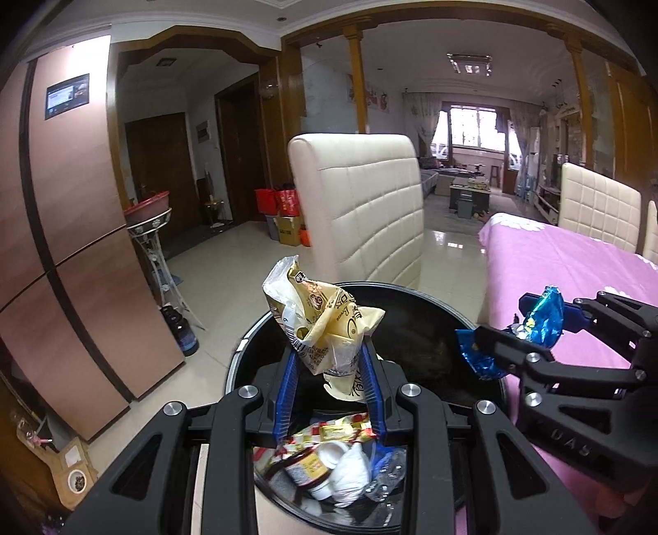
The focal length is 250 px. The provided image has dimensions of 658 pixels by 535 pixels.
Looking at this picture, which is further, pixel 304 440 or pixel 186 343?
pixel 186 343

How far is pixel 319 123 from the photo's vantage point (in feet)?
7.929

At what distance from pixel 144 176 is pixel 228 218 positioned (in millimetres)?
1493

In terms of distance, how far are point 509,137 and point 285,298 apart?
5949 millimetres

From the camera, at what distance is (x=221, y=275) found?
2077 mm

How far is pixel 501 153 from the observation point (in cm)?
396.2

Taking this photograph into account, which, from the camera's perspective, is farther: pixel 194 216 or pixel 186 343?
pixel 194 216

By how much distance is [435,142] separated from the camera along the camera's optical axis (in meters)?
4.666

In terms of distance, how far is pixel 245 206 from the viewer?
340.2cm

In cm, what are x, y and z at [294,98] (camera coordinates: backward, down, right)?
(-210.4, -187.3, -35.9)

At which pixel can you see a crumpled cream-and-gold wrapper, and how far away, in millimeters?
(321, 325), 107 millimeters

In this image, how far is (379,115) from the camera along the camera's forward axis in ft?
12.329

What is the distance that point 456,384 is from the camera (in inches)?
8.49

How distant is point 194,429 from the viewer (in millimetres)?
62

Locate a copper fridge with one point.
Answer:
(62,247)

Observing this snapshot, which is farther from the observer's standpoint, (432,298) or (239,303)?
(239,303)

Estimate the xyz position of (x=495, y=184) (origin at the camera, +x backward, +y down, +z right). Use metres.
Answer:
(-4.360, -2.084, 3.618)

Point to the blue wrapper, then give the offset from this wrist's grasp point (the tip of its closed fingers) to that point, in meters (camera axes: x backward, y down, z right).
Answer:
(543, 317), offset (0.019, -0.012, 0.131)

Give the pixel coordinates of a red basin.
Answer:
(148, 210)

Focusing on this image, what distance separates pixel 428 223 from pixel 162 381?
2929 mm

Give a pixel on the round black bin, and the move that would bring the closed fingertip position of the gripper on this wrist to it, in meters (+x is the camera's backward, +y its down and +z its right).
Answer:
[432,329], offset (-0.100, 0.014, 0.101)

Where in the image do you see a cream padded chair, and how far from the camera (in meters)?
[362, 206], 0.387 meters

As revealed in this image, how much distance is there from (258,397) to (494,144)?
19.722ft
